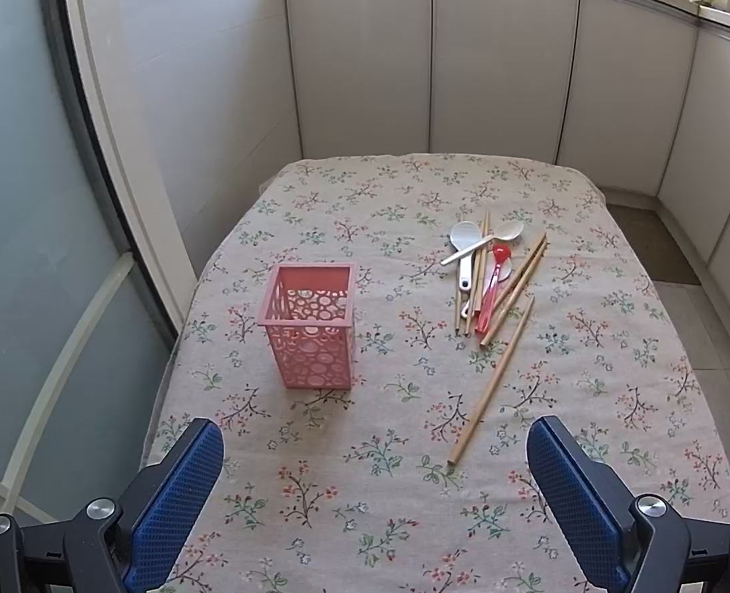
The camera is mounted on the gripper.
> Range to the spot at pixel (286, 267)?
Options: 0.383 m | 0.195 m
0.383 m
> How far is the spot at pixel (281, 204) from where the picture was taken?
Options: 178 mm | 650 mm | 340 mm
650 mm
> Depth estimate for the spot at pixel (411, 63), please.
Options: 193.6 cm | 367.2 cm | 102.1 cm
102.1 cm
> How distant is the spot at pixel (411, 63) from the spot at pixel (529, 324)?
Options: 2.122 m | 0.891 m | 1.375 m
0.891 m
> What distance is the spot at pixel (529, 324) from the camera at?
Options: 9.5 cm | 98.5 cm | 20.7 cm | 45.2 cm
45.2 cm
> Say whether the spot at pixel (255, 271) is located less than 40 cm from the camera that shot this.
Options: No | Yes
No
